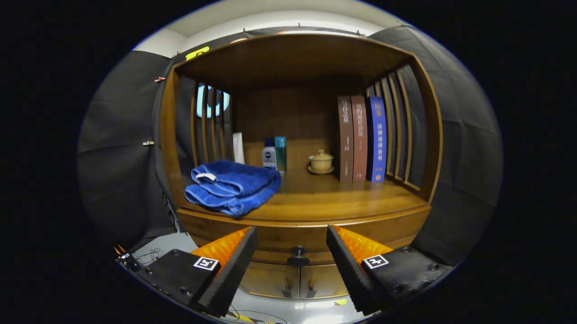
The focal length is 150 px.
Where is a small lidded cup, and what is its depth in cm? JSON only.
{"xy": [321, 161], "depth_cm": 44.1}
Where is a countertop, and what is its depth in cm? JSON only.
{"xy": [324, 198], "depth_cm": 29.3}
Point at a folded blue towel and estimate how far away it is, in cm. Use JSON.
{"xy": [232, 186], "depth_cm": 26.2}
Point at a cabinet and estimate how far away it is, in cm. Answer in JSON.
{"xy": [297, 225], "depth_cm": 21.1}
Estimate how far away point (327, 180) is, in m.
0.404
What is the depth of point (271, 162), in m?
0.504
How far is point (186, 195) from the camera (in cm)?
25.6
